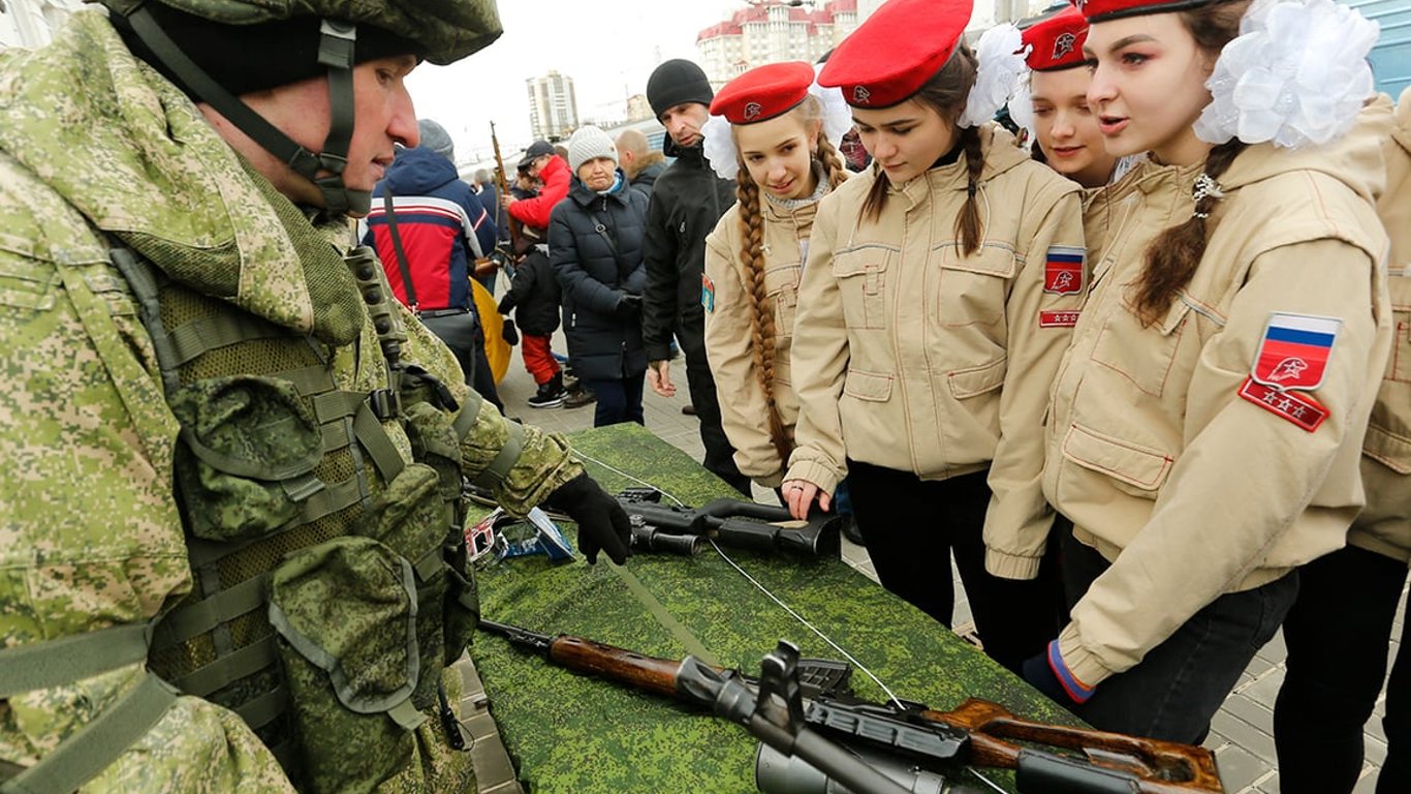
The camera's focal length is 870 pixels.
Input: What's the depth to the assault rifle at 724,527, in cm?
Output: 146.5 centimetres
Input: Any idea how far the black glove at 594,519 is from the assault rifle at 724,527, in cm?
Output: 28.0 centimetres
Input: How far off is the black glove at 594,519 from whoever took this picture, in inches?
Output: 49.9 inches
